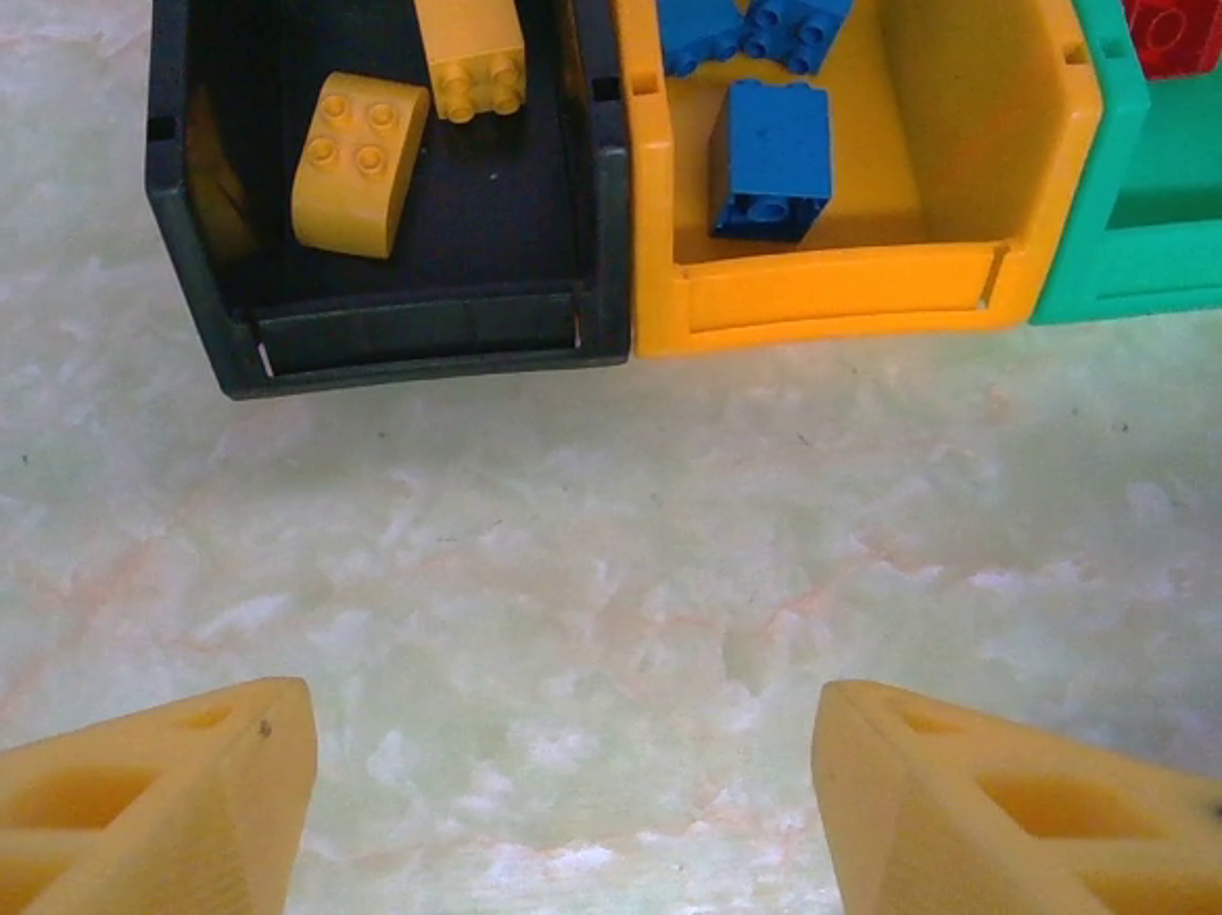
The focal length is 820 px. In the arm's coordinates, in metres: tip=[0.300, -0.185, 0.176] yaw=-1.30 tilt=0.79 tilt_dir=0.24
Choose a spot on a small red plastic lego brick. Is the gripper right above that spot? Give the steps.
Small red plastic lego brick: pixel (1172, 15)
Spot straight below the gripper: (546, 656)
Offset right in the picture ≈ 0.207 m
Offset up in the picture ≈ 0.211 m
Picture right, in the arm's axes = (cos(yaw), sin(yaw)) = (cos(-1.30), sin(-1.30)) = (0.267, -0.964)
Picture up, in the arm's axes = (-sin(yaw), cos(yaw)) = (0.964, 0.267)
Move = offset right × picture right + offset up × picture up = 0.207 × (0.267, -0.964) + 0.211 × (0.964, 0.267) = (0.259, -0.143) m
New position = tip + move = (0.300, -0.185) + (0.259, -0.143) = (0.559, -0.328) m
Length of the move = √(0.259² + (-0.143)²) = 0.296 m
Lined up (within 0.02 m)? 0.296 ≥ 0.02, so no
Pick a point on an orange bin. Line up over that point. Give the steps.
Orange bin: pixel (959, 78)
Spot straight below the gripper: (546, 656)
Offset right in the picture ≈ 0.124 m
Offset up in the picture ≈ 0.174 m
Picture right, in the arm's axes = (cos(yaw), sin(yaw)) = (cos(-1.30), sin(-1.30)) = (0.267, -0.964)
Picture up, in the arm's axes = (-sin(yaw), cos(yaw)) = (0.964, 0.267)
Move = offset right × picture right + offset up × picture up = 0.124 × (0.267, -0.964) + 0.174 × (0.964, 0.267) = (0.201, -0.073) m
New position = tip + move = (0.300, -0.185) + (0.201, -0.073) = (0.501, -0.258) m
Length of the move = √(0.201² + (-0.073)²) = 0.214 m
Lined up before the move (within 0.02 m)? 0.214 ≥ 0.02, so no
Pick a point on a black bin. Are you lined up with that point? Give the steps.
Black bin: pixel (550, 161)
Spot straight below the gripper: (546, 656)
Offset right in the picture ≈ -0.002 m
Offset up in the picture ≈ 0.166 m
Picture right, in the arm's axes = (cos(yaw), sin(yaw)) = (cos(-1.30), sin(-1.30)) = (0.267, -0.964)
Picture up, in the arm's axes = (-sin(yaw), cos(yaw)) = (0.964, 0.267)
Move = offset right × picture right + offset up × picture up = -0.002 × (0.267, -0.964) + 0.166 × (0.964, 0.267) = (0.159, 0.046) m
New position = tip + move = (0.300, -0.185) + (0.159, 0.046) = (0.459, -0.139) m
Length of the move = √(0.159² + 0.046²) = 0.166 m
Lined up (within 0.02 m)? 0.166 ≥ 0.02, so no
